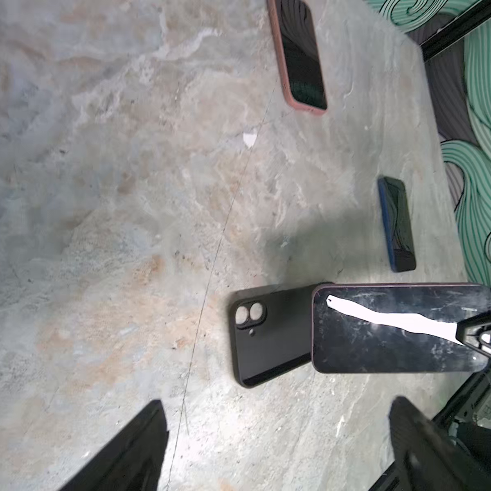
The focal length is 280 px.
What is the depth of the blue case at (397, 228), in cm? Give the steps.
True span: about 14.7 cm
Edge pixels: (389, 177), (404, 271)
Span in the image = sqrt((404 - 389)^2 + (271 - 177)^2) = 95 px
Distance = focal length * true span / span in the image = 280 * 14.7 / 95 = 43.3 cm
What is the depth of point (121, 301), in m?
0.201
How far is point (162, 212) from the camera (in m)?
0.229
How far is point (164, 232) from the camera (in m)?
0.228
